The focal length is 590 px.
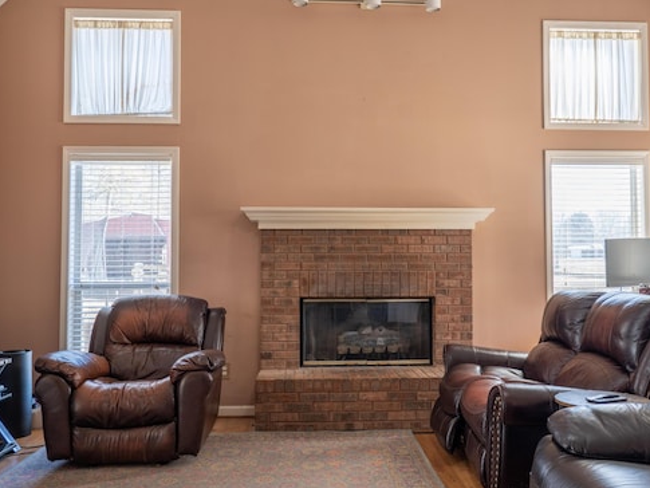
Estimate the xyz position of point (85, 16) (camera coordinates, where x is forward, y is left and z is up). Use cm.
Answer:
(490, 196, 186)

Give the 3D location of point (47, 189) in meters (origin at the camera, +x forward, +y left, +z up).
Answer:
(4.85, 2.23, 0.44)

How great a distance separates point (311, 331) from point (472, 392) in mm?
1809

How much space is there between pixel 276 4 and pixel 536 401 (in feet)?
12.4

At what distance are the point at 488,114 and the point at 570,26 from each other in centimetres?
107

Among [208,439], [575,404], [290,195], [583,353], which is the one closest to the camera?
[575,404]

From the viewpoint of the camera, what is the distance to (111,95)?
492 cm

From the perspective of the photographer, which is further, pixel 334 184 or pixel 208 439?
pixel 334 184

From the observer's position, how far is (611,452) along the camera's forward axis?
2.08 m

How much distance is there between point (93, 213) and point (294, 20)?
229cm

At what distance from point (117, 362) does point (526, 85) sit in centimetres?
391

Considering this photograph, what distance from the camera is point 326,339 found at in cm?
485

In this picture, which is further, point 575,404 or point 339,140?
point 339,140

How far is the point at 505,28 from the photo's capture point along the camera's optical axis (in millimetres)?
4936

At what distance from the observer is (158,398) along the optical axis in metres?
3.53

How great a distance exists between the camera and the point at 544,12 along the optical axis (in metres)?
4.95

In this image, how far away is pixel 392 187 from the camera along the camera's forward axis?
4.88 m

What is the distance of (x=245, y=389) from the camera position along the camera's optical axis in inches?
190

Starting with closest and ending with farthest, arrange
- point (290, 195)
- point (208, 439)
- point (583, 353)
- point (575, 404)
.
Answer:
point (575, 404) → point (583, 353) → point (208, 439) → point (290, 195)

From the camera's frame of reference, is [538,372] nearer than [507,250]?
Yes

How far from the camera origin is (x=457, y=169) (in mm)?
4900

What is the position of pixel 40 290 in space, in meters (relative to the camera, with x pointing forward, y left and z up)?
(4.84, 2.27, -0.37)

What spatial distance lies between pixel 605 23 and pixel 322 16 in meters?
2.44
